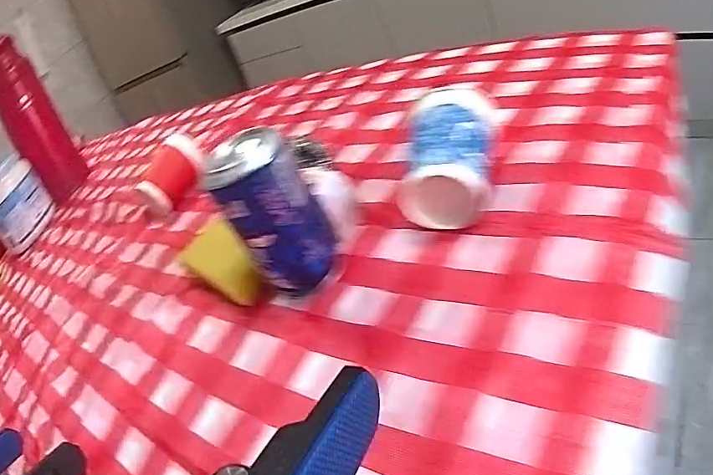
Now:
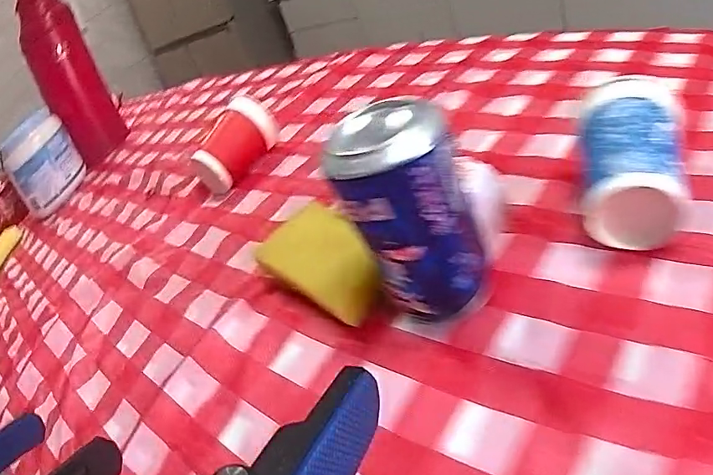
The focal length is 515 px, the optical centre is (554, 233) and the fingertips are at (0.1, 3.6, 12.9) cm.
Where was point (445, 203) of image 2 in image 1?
[285, 201]
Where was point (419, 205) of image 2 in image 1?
[263, 203]
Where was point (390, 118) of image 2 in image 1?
[250, 140]
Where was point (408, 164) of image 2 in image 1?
[253, 174]
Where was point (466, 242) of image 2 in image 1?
[308, 231]
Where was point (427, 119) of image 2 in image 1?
[270, 137]
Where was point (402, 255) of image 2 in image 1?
[259, 242]
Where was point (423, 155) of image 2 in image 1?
[264, 166]
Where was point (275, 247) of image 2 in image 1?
[195, 252]
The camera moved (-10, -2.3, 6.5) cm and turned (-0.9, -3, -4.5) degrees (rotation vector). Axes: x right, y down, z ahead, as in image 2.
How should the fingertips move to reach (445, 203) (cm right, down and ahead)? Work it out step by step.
In image 1: (285, 201)
Lens distortion: too large to triangulate
Depth ≈ 23.5 cm
Right of the camera = (x - centre x) · depth / focal length = (445 - 554) · 23.5 / 515 = -5.0 cm
Down from the camera = (y - centre y) · depth / focal length = (203 - 233) · 23.5 / 515 = -1.4 cm
Offset = (right, down, depth) - fingertips = (-5.0, -1.4, 23.5) - (0.1, 3.6, 12.9) = (-5.1, -5.0, 10.6) cm
Between the fingers? no
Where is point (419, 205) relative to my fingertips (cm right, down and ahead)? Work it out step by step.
In image 1: (263, 203)
Lens distortion: too large to triangulate
Depth ≈ 22.3 cm
Right of the camera ≈ -6.0 cm
Down from the camera ≈ -1.3 cm
Offset = (right, down, depth) - fingertips = (-6.0, -1.3, 22.3) - (0.1, 3.6, 12.9) = (-6.1, -4.9, 9.4) cm
Between the fingers? no
